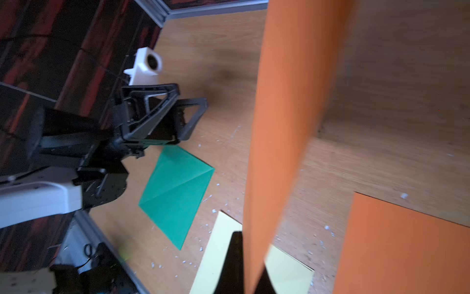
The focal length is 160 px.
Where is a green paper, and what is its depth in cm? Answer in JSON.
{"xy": [180, 178], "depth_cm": 41.8}
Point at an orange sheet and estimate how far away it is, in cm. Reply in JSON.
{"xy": [405, 252], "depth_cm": 21.7}
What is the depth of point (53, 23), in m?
0.453
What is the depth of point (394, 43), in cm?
27.1
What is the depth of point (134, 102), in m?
0.214
